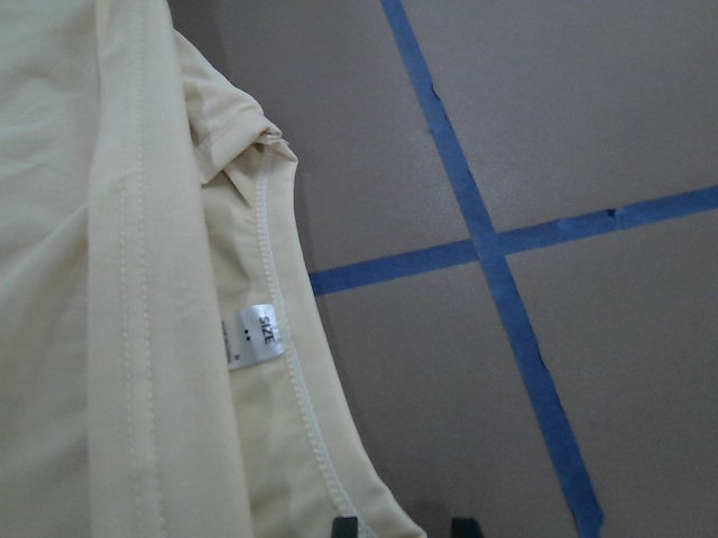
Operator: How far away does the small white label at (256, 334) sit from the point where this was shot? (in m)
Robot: 0.18 m
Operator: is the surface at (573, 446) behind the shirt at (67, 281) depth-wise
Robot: no
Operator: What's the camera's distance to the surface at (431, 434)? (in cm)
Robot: 17 cm
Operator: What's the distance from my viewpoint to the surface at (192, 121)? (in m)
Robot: 0.23 m
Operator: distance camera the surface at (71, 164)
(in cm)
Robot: 22 cm
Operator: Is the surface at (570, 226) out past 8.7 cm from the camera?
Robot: yes
